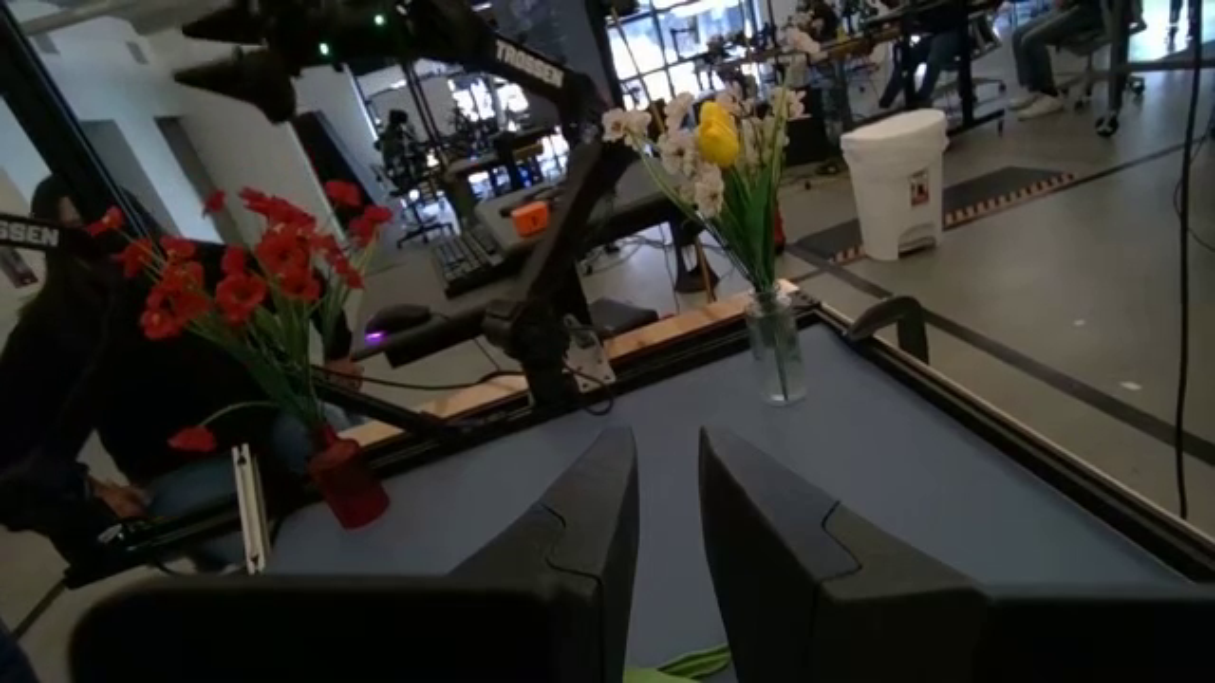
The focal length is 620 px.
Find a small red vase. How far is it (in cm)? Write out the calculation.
Location: (352, 490)
Edge pixels: (321, 437), (370, 521)
Size in the image = √((370 − 321)² + (521 − 437)²) = 97 px
Physical size ≈ 11.1 cm
Distance = focal length × physical size / size in the image = 620 × 11.1 / 97 = 70.9 cm
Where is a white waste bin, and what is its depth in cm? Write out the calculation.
Location: (893, 148)
Edge pixels: (890, 118), (918, 245)
Size in the image = √((918 − 890)² + (245 − 118)²) = 130 px
Physical size ≈ 62.7 cm
Distance = focal length × physical size / size in the image = 620 × 62.7 / 130 = 299.0 cm
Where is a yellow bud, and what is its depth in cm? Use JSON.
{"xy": [714, 133], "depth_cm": 51.6}
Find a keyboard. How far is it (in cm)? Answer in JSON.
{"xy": [469, 257], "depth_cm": 125.5}
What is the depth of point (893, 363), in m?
0.676
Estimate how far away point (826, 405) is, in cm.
66.3
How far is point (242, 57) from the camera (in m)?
0.539
